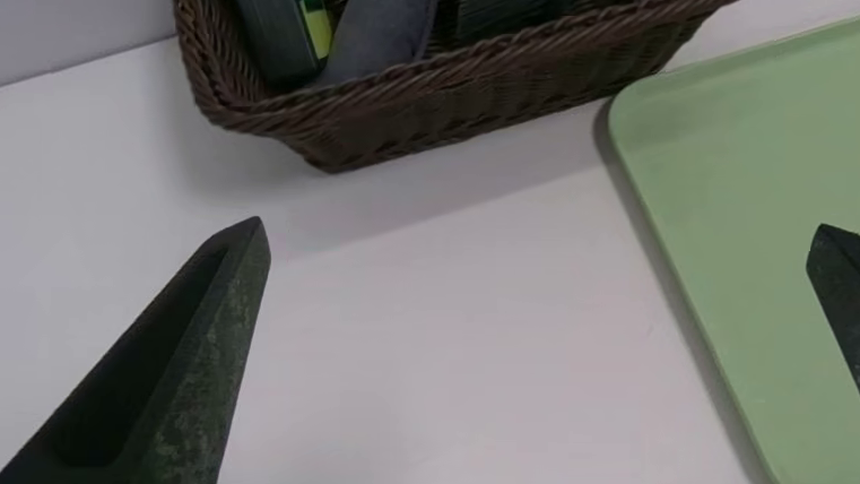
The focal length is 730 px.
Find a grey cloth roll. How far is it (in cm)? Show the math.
Location: (381, 32)
Opposite edges: (345, 8), (426, 43)
Apparent size = sqrt((426 - 345)^2 + (43 - 8)^2) = 88 px
Actual size ≈ 5.1 cm
Distance = focal length * actual size / apparent size = 730 * 5.1 / 88 = 42.3 cm
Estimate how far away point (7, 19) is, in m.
0.478
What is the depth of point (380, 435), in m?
0.372
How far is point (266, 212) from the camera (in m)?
0.447
